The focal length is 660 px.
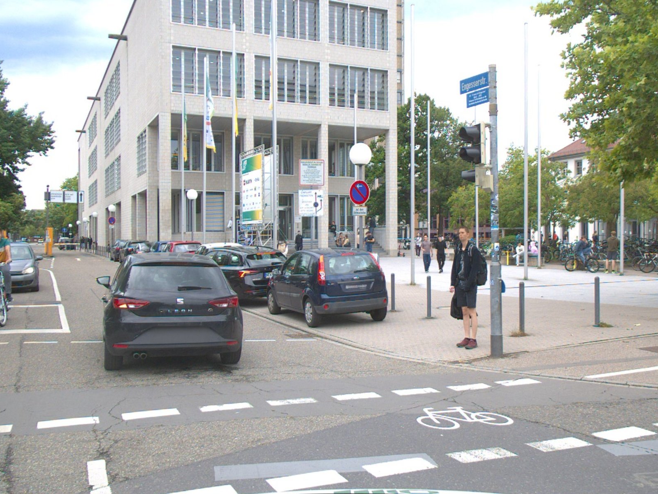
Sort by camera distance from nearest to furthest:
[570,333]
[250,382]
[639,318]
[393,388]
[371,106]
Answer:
[393,388], [250,382], [570,333], [639,318], [371,106]

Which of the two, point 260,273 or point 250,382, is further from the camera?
point 260,273

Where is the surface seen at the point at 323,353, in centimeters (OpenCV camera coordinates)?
(-8, 151, 996)

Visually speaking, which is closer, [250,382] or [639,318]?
[250,382]

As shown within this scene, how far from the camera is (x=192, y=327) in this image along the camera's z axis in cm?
784

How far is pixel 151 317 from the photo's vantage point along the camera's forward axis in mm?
7700

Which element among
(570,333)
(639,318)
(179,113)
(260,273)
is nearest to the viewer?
(570,333)

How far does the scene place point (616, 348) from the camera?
9.59 m

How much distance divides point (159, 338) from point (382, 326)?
246 inches

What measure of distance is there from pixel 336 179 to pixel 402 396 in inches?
1828

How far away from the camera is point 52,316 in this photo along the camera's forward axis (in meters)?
14.5

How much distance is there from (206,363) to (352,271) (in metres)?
4.55

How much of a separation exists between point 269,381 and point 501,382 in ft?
8.75

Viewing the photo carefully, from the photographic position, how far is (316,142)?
173 ft

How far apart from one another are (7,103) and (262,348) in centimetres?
5955

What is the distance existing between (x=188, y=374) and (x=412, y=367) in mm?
2881

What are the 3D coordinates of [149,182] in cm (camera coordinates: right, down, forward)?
(-1268, -430, 4721)

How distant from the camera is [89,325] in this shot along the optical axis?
43.2 ft

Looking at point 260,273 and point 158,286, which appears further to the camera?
point 260,273

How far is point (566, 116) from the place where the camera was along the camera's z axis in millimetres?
15540

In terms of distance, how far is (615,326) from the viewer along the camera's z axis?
11393 millimetres

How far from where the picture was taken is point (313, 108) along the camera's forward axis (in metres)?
46.2

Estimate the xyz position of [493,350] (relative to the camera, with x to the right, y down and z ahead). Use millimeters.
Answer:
(2434, 1449, 9740)
